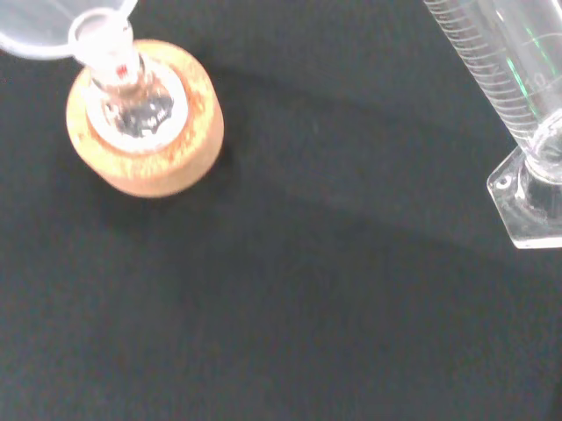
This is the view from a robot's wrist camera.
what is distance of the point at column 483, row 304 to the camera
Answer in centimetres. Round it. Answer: Somewhere near 28 centimetres.
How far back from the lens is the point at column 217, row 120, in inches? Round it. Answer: 11 inches, roughly.
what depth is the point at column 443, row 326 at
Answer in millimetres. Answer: I'd estimate 274 millimetres.
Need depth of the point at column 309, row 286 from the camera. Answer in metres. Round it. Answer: That's 0.28 metres.
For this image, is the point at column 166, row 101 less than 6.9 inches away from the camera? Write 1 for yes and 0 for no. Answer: 0
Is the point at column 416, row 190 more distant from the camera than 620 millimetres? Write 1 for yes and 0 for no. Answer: 0
